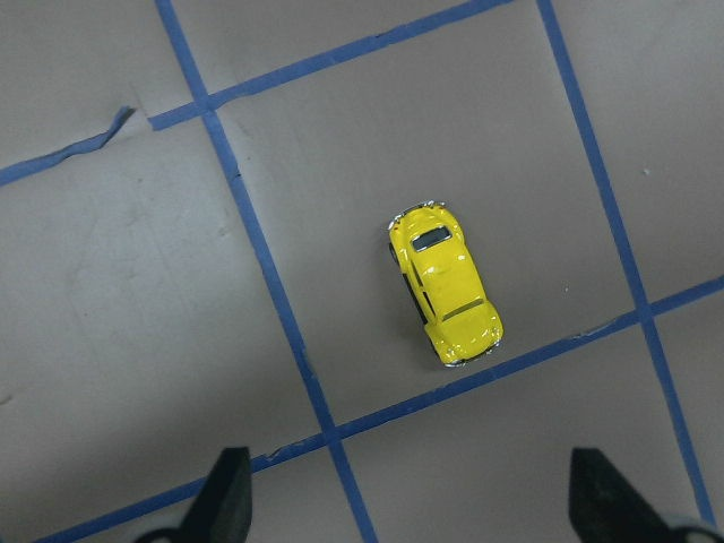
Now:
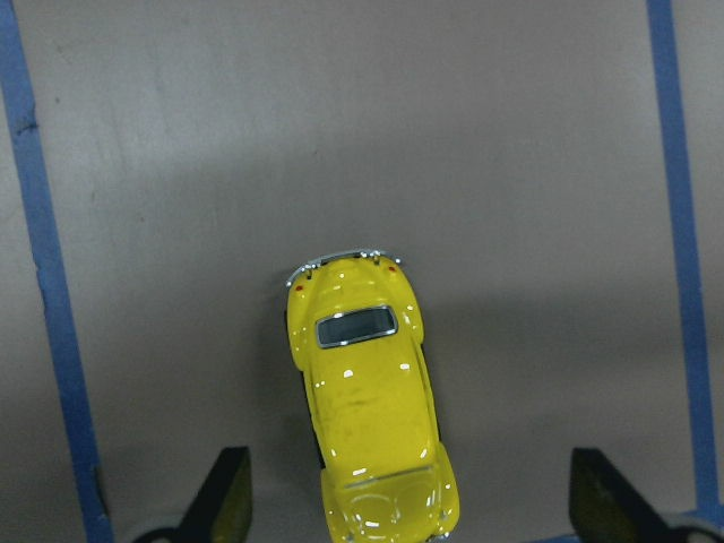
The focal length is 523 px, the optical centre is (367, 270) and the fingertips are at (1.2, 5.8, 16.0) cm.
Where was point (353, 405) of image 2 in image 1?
[438, 276]
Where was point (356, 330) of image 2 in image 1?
[432, 240]
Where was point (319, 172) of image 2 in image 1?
[391, 167]
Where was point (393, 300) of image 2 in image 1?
[445, 222]
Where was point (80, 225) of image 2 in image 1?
[272, 223]
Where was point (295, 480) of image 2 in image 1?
[411, 336]
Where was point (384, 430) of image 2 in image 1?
[454, 287]
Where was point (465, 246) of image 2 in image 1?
[476, 188]
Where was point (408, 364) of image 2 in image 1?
[461, 255]
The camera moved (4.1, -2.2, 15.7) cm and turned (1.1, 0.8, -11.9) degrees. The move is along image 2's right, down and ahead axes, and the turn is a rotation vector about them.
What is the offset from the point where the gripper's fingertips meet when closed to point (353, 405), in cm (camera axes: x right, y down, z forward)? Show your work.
Match in image 1: (438, 276)
Lens distortion: small
With the camera's turn undone = (438, 276) rotated by (-1.1, -0.8, 11.9) degrees = (427, 300)
Shift in y = 300 - 405 = -105 px
Pixels from centre = 300 - 270 = 30 px
Depth = (focal length · move down - pixels from centre · move ahead) / shift = (523 · (-2.2) - 30 · 15.7) / (-105) = (-1150.6 - 471) / (-105) = -1621.6 / (-105) = 15.4 cm
Right of the camera = (x - centre x) · depth / focal length = (353 - 367) · 15.4 / 523 = -0.4 cm
Down from the camera = (y - centre y) · depth / focal length = (405 - 270) · 15.4 / 523 = 4.0 cm
From the fingertips = (right, down, depth) - fingertips = (-0.4, 4.0, 15.4) - (1.2, 5.8, 16.0) = (-1.6, -1.8, -0.6) cm
Between the fingers? no
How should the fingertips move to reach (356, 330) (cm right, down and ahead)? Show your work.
Match in image 1: (432, 240)
Lens distortion: small
With the camera's turn undone = (432, 240) rotated by (-1.1, -0.8, 11.9) degrees = (428, 263)
Shift in x = 428 - 356 = 72 px
Pixels from centre = 428 - 367 = 61 px
Depth = (focal length · move right - pixels from centre · move ahead) / shift = (523 · 4.1 - 61 · 15.7) / 72 = (2144.3 - 957.7) / 72 = 1186.6 / 72 = 16.5 cm
Right of the camera = (x - centre x) · depth / focal length = (356 - 367) · 16.5 / 523 = -0.3 cm
Down from the camera = (y - centre y) · depth / focal length = (330 - 270) · 16.5 / 523 = 1.9 cm
From the fingertips = (right, down, depth) - fingertips = (-0.3, 1.9, 16.5) - (1.2, 5.8, 16.0) = (-1.5, -3.9, 0.5) cm
Between the fingers? no
